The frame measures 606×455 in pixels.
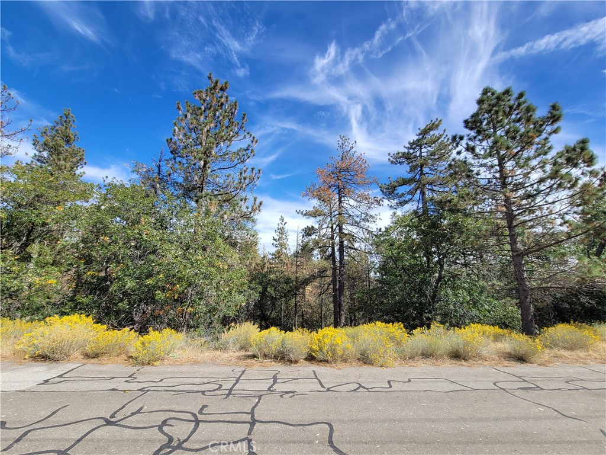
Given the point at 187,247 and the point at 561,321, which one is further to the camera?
the point at 561,321

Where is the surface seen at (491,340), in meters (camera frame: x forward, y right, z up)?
(6.96, 5.16, -3.08)

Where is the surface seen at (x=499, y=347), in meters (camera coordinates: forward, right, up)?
(6.92, 5.34, -3.26)

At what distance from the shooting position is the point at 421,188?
16.1 m

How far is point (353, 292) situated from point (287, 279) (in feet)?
21.3

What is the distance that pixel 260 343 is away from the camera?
5.98m

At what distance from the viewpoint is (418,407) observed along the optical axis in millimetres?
3461

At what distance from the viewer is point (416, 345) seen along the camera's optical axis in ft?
20.3

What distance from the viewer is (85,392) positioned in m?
3.66

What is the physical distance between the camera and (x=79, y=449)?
2385 mm

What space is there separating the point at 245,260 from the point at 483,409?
49.3 ft

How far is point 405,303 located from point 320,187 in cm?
789

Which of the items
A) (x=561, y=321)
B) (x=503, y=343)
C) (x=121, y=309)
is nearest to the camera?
(x=503, y=343)

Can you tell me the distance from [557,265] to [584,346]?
3.29 metres

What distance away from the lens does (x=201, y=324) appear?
9312 millimetres

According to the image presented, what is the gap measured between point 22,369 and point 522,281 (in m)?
13.6

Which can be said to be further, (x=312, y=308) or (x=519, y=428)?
(x=312, y=308)

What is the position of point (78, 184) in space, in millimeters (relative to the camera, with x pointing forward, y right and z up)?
(10727, -9469, 1809)

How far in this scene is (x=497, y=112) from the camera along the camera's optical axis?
362 inches

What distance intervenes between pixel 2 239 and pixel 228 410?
1219 centimetres

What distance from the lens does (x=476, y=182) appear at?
9.59 m

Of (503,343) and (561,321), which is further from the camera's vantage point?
(561,321)

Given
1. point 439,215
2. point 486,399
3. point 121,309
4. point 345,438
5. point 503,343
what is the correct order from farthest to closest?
1. point 439,215
2. point 121,309
3. point 503,343
4. point 486,399
5. point 345,438
